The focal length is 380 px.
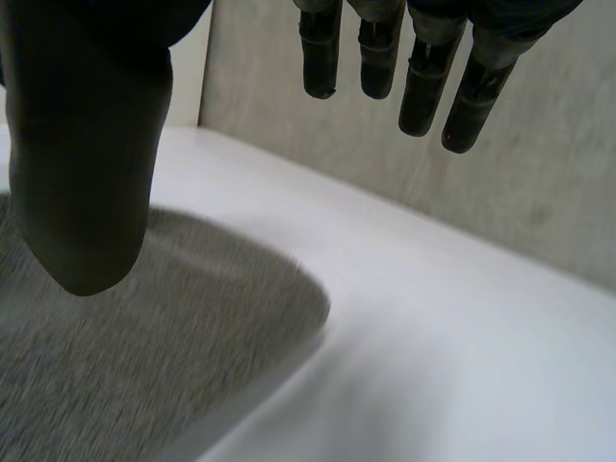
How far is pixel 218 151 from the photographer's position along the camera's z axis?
2.581 feet

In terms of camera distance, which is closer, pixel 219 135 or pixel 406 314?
pixel 406 314

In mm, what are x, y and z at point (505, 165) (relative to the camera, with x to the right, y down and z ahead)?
(323, -101, 605)

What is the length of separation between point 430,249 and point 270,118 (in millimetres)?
480

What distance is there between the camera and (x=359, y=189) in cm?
76.0

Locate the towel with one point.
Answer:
[144,356]

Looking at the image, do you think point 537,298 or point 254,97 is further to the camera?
point 254,97

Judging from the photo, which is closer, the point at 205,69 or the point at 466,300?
the point at 466,300

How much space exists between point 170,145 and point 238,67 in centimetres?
26.8

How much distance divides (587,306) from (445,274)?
19.8 cm

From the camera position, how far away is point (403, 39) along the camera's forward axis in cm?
65.4

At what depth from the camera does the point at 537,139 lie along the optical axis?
57.4 cm

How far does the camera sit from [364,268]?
46.4cm

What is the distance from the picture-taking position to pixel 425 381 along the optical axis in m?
0.313

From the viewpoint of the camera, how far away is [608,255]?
552 millimetres

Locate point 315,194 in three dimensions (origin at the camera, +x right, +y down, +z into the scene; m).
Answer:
(0.019, -0.058, 0.675)

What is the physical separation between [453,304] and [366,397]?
194 mm

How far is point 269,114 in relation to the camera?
85.1cm
